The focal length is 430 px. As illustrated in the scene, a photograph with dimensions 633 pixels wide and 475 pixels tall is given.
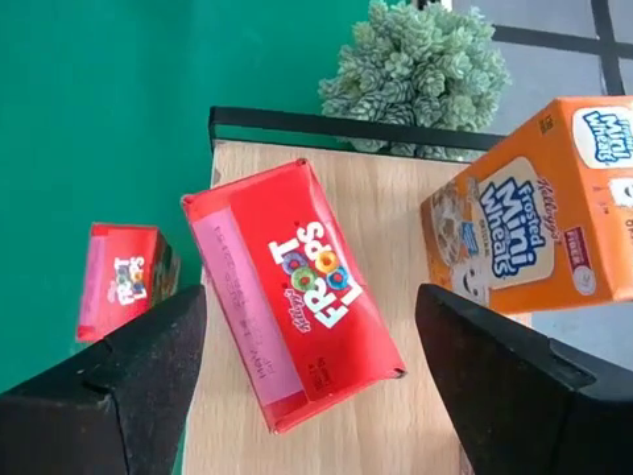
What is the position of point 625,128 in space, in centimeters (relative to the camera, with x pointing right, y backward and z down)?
(10.6, -15.6, -3.7)

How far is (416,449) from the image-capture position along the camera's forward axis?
236mm

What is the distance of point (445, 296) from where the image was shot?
3.96 inches

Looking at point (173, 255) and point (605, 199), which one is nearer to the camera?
point (605, 199)

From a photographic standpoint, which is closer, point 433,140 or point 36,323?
point 433,140

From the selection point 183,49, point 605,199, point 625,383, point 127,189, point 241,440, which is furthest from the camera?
point 183,49

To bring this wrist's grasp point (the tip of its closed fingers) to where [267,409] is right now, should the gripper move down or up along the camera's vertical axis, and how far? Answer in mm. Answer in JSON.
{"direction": "down", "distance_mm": 26}

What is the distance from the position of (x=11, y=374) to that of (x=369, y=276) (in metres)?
0.303

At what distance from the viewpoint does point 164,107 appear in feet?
1.356

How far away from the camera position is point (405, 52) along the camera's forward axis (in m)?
0.324

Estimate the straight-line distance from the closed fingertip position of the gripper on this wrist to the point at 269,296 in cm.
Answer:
1.7

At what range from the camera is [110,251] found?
9.87 inches

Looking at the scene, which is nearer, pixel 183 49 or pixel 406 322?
pixel 406 322

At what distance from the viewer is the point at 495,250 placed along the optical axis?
200 mm

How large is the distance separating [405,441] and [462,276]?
0.094 m

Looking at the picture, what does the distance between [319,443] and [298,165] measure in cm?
16.3

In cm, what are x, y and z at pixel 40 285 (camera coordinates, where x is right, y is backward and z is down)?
(-23.8, -35.0, 4.1)

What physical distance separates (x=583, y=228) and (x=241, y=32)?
40.6 centimetres

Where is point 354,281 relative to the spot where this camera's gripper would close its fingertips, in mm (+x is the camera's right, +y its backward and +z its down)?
(9, -14, -6)

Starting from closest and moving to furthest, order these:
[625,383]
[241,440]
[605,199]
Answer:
[625,383]
[605,199]
[241,440]

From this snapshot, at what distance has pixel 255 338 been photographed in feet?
0.376

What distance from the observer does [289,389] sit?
0.371 feet

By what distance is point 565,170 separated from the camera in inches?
6.18

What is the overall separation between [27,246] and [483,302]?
1.194ft

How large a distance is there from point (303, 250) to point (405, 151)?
211mm

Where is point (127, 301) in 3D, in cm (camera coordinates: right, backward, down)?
(-11.2, -24.6, 3.8)

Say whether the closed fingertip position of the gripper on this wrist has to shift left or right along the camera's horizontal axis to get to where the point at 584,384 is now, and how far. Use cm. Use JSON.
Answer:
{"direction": "right", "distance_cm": 3.7}
